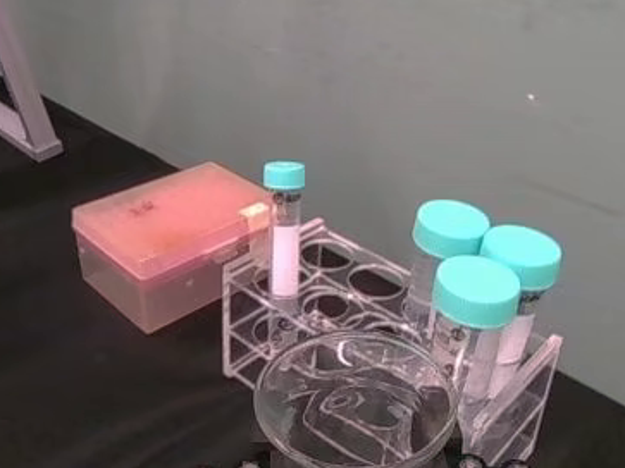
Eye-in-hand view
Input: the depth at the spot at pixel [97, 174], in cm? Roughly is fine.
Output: 59 cm
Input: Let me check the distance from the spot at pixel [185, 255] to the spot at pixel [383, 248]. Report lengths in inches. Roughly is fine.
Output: 19 in
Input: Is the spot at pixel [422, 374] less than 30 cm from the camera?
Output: yep
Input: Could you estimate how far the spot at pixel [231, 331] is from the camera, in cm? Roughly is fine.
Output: 38 cm
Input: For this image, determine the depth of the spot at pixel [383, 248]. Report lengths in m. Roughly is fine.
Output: 0.87 m
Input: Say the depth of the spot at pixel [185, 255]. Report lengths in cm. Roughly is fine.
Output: 41 cm
